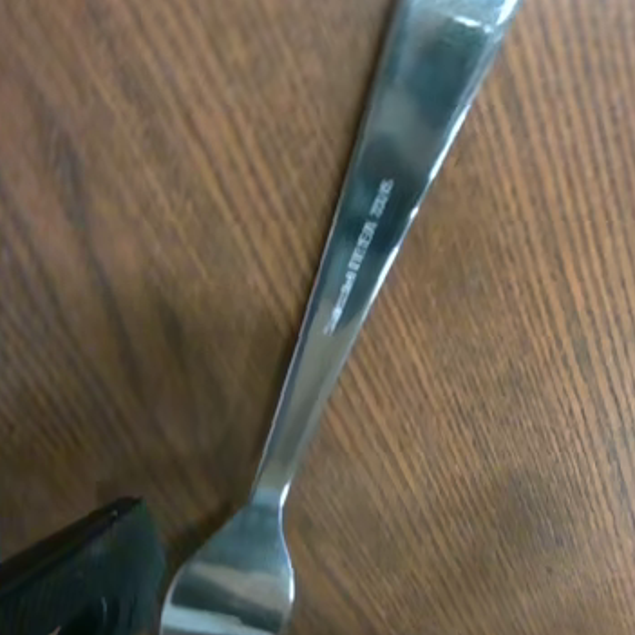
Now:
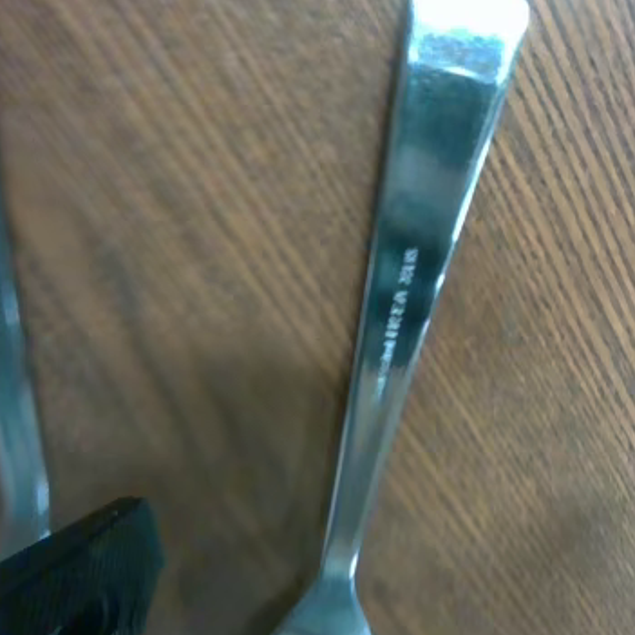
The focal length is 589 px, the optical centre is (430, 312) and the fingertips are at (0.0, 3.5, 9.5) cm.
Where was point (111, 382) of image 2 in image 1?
[47, 276]
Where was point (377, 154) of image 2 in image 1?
[364, 79]
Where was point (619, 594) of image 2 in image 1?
[537, 551]
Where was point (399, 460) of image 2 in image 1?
[342, 397]
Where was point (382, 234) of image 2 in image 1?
[359, 162]
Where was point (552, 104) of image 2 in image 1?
[548, 54]
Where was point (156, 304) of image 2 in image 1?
[107, 201]
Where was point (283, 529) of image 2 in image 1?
[215, 453]
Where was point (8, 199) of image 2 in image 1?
out of view
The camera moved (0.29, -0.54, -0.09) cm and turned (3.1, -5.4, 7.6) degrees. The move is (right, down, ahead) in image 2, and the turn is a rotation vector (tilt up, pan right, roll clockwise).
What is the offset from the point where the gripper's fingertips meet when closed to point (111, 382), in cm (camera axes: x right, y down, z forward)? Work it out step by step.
Same point in image 1: (47, 276)
Lens distortion: small
With the camera's turn undone = (47, 276) rotated by (-3.1, 5.4, -7.6) degrees = (122, 354)
Parallax in y = 354 - 382 = -28 px
Pixels from centre = 354 - 312 = 42 px
Depth = (focal length * move down - pixels from centre * move ahead) / parallax = (589 * (-0.54) - 42 * (-0.09)) / (-28) = (-318.06 - (-3.78)) / (-28) = -314.28 / (-28) = 11.2 cm
Right of the camera = (x - centre x) * depth / focal length = (111 - 430) * 11.2 / 589 = -6.1 cm
Down from the camera = (y - centre y) * depth / focal length = (382 - 312) * 11.2 / 589 = 1.3 cm
From the fingertips = (right, down, depth) - fingertips = (-6.1, 1.3, 11.2) - (0.0, 3.5, 9.5) = (-6.1, -2.2, 1.7) cm
Would closing now pinch that exact spot? no
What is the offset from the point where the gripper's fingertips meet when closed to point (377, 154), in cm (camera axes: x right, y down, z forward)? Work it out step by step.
Same point in image 1: (364, 79)
Lens distortion: small
With the camera's turn undone = (364, 79) rotated by (-3.1, 5.4, -7.6) degrees = (393, 124)
Parallax in y = 124 - 154 = -30 px
Pixels from centre = 124 - 312 = -188 px
Depth = (focal length * move down - pixels from centre * move ahead) / parallax = (589 * (-0.54) - (-188) * (-0.09)) / (-30) = (-318.06 - 16.92) / (-30) = -334.98 / (-30) = 11.2 cm
Right of the camera = (x - centre x) * depth / focal length = (377 - 430) * 11.2 / 589 = -1.0 cm
Down from the camera = (y - centre y) * depth / focal length = (154 - 312) * 11.2 / 589 = -3.0 cm
From the fingertips = (right, down, depth) - fingertips = (-1.0, -3.0, 11.2) - (0.0, 3.5, 9.5) = (-1.0, -6.5, 1.7) cm
Would closing now pinch that exact spot? no
